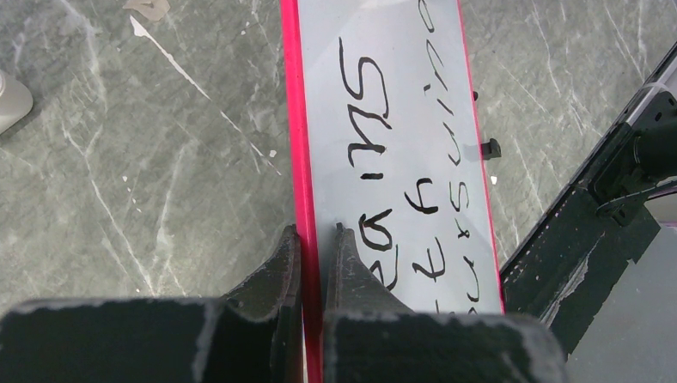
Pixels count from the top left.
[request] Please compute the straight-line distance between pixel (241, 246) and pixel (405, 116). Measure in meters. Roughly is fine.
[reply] 0.19
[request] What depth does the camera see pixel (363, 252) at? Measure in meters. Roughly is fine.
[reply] 0.16
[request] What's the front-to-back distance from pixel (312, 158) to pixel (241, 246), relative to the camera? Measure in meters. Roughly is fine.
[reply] 0.19
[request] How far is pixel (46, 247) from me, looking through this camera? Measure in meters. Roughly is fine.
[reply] 0.29
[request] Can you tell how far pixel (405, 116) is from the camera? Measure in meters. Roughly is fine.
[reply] 0.22
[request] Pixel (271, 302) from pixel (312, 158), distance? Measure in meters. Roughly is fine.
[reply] 0.07
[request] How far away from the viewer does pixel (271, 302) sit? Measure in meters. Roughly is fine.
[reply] 0.08
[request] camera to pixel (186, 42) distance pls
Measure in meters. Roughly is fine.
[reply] 0.34
